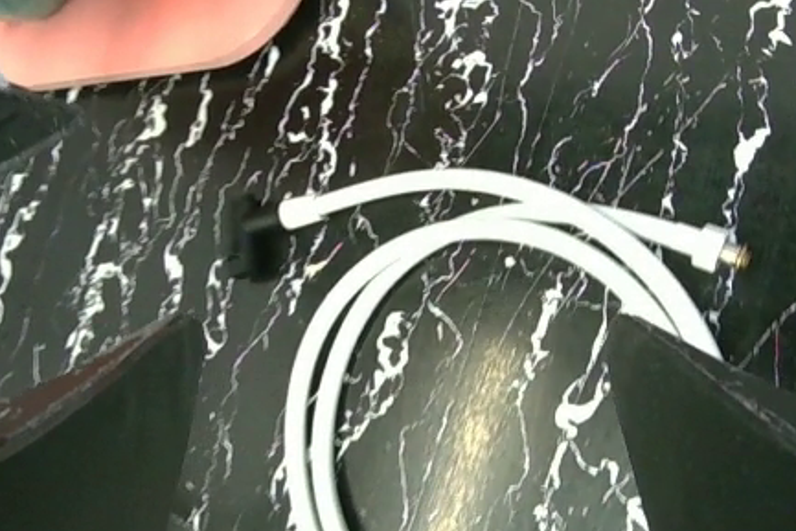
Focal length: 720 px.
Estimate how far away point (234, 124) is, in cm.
59.9
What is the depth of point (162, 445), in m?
0.126
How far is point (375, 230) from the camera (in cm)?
51.4
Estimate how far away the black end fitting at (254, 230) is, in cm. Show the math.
Real span ~ 6.4 cm
Opposite edges: (254, 197), (254, 280)
Span in the image = 280 - 197 = 83 px
Depth = focal length * real span / span in the image = 720 * 6.4 / 83 = 55.5 cm
